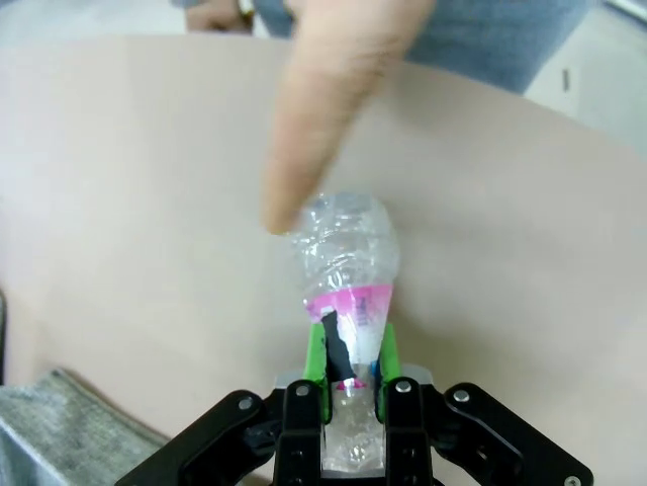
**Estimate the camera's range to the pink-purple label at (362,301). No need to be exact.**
The distance from the camera to the pink-purple label at (362,301) is 12cm.

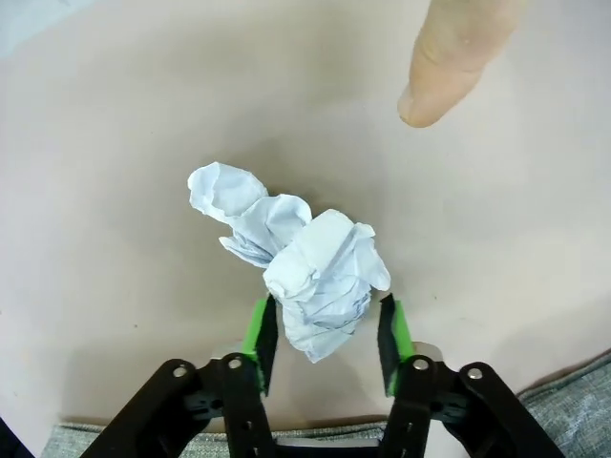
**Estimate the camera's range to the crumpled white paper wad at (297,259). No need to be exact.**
The distance from the camera to the crumpled white paper wad at (297,259) is 12cm.

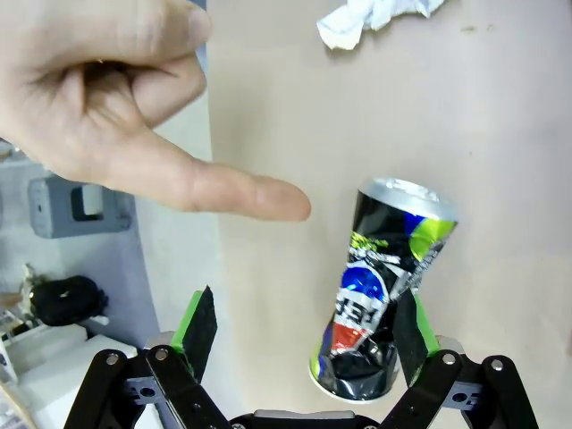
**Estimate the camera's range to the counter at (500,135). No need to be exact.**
The distance from the camera to the counter at (500,135) is 15cm.

